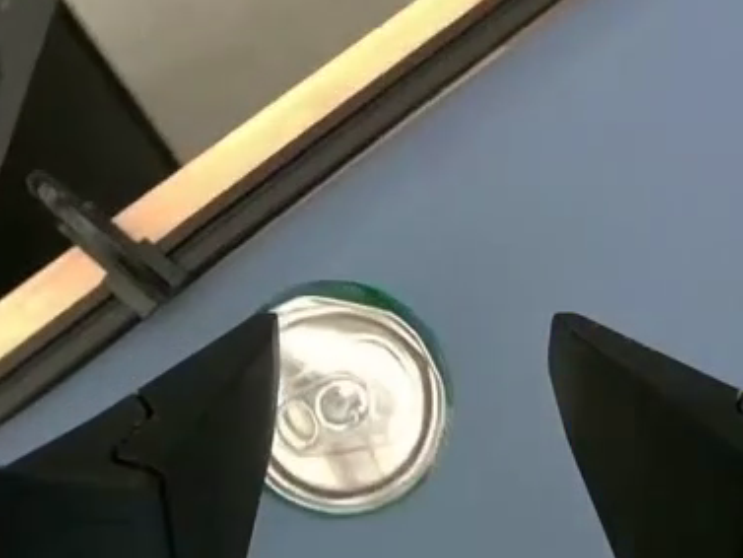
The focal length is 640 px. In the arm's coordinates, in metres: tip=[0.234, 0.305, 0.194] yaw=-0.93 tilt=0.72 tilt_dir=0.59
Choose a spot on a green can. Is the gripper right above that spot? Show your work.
Green can: pixel (341, 403)
Where the gripper would land: (389, 388)
Offset right in the picture ≈ -0.012 m
Offset up in the picture ≈ -0.004 m
Picture right, in the arm's axes = (cos(yaw), sin(yaw)) = (cos(-0.93), sin(-0.93)) = (0.598, -0.802)
Picture up, in the arm's axes = (-sin(yaw), cos(yaw)) = (0.802, 0.598)
Move = offset right * picture right + offset up * picture up = -0.012 * (0.598, -0.802) + (-0.004) * (0.802, 0.598) = (-0.010, 0.007) m
New position = tip + move = (0.234, 0.305) + (-0.010, 0.007) = (0.224, 0.312) m
Distance to move = sqrt((-0.010)^2 + 0.007^2) = 0.012 m
Lined up (within 0.02 m)? 0.012 < 0.02, so yes
